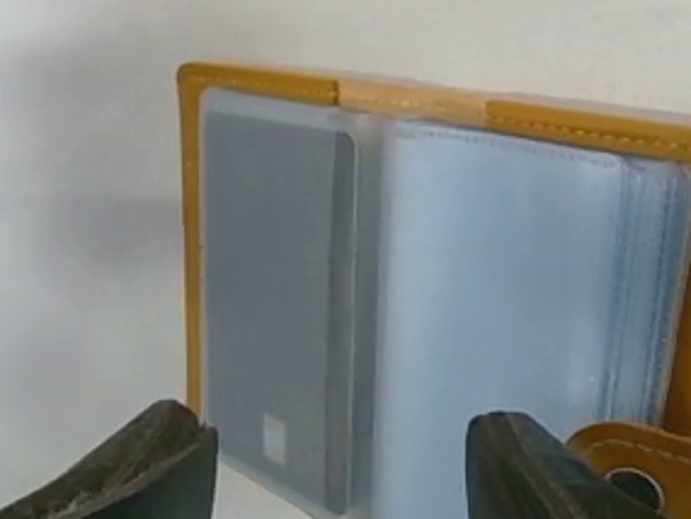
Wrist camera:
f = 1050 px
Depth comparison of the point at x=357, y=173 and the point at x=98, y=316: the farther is the point at x=98, y=316.
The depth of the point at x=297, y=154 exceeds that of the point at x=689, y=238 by 68 mm.
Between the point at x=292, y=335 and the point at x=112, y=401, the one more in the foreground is the point at x=292, y=335.
